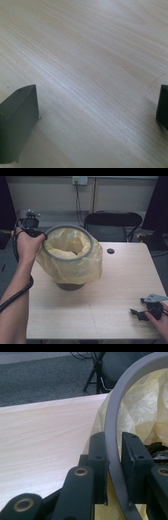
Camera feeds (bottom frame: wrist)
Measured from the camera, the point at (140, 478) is 2.9 in away.
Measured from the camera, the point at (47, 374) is 54.5 in away.
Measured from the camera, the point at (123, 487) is 3.4 in away.
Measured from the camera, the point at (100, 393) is 35.5 in away.
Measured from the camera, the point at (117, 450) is 3.8 in away.
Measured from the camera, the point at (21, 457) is 14.9 in away.
